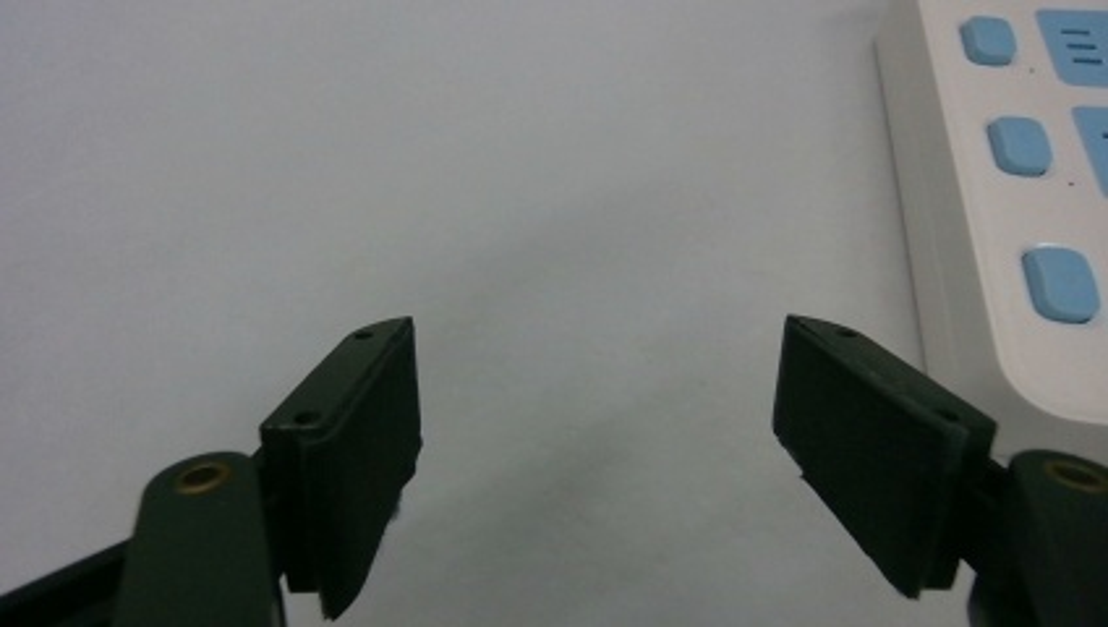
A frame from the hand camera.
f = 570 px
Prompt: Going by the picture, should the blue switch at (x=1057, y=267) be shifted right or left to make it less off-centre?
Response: Left

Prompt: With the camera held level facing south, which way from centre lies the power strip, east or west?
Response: West

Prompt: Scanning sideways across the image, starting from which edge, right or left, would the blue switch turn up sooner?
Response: Right

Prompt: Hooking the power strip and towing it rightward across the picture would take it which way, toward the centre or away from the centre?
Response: Away from the centre

